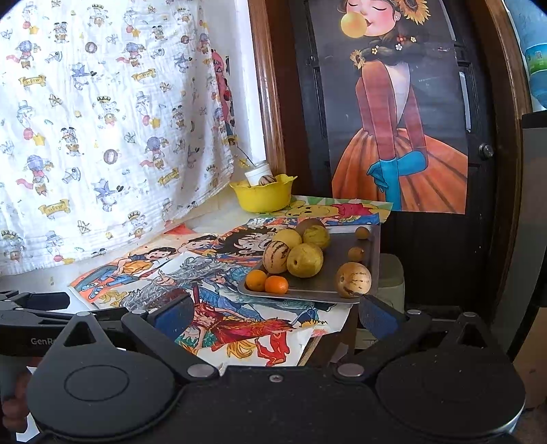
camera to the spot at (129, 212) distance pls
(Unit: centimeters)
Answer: Somewhere near 51.6 centimeters.
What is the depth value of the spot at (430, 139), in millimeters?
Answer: It's roughly 820 millimeters from the lens.
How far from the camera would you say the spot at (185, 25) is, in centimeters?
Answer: About 54.0 centimeters from the camera.
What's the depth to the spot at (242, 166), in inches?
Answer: Its depth is about 34.0 inches.
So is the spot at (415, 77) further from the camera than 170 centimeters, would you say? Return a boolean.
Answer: False
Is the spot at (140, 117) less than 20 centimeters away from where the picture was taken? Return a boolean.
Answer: False
